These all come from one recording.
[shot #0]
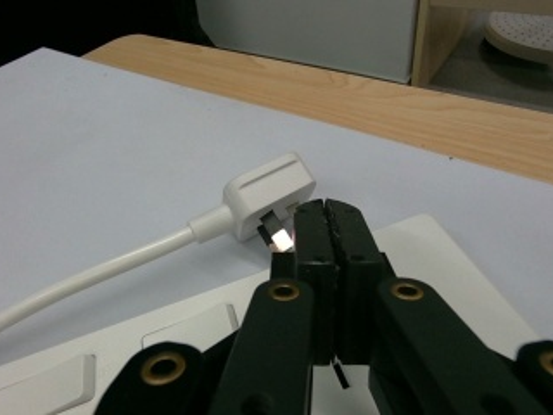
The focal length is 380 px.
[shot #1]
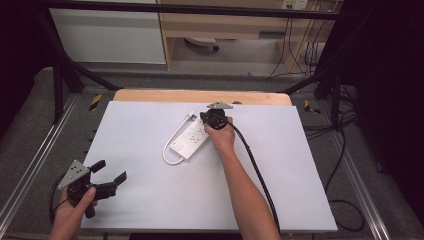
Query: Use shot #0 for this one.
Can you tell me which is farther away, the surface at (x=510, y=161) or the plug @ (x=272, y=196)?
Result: the surface at (x=510, y=161)
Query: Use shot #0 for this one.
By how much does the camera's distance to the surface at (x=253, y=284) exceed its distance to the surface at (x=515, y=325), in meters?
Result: 0.022 m
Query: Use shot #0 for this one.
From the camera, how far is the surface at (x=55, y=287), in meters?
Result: 0.137 m
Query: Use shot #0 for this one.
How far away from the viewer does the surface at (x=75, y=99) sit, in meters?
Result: 0.298 m
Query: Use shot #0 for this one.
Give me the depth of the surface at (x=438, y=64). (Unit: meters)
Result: 1.429 m
